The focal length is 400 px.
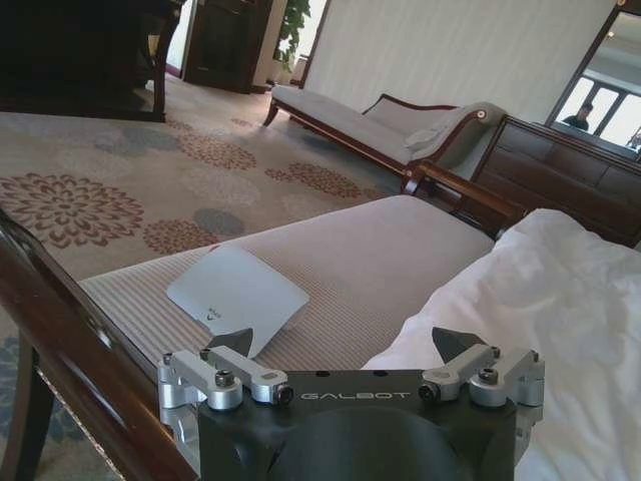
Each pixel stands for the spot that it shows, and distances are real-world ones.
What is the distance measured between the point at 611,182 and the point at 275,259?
2610mm

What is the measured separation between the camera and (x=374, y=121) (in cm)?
357.6

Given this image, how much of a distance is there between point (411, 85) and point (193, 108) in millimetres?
1910

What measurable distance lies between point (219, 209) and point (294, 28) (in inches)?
157.49

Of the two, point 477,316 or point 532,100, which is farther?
point 532,100

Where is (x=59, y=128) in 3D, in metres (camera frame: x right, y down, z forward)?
(-1.406, -0.627, 2.091)

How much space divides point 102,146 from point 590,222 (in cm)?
303.3

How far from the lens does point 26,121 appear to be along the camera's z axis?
6.640 feet

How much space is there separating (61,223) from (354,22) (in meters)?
3.283

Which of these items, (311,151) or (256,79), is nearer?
(311,151)

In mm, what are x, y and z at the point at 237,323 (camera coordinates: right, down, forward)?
(-130, 118, 605)

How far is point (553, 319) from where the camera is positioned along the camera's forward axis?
2.073 feet

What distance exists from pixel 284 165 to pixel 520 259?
7.347 feet

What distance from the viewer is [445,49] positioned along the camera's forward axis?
332.2 centimetres

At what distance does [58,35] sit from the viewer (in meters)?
2.267

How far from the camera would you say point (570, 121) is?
293.6 centimetres

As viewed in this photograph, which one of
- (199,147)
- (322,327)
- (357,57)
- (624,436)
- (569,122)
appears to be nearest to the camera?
(624,436)

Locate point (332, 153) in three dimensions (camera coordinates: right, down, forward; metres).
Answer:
(0.085, -0.832, 3.563)

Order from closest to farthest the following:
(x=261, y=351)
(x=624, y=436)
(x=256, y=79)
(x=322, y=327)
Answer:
(x=624, y=436)
(x=261, y=351)
(x=322, y=327)
(x=256, y=79)

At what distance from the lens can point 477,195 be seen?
162.8 cm

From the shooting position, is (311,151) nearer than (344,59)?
Yes

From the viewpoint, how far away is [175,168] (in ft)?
7.097

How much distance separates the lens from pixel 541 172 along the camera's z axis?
273.3cm
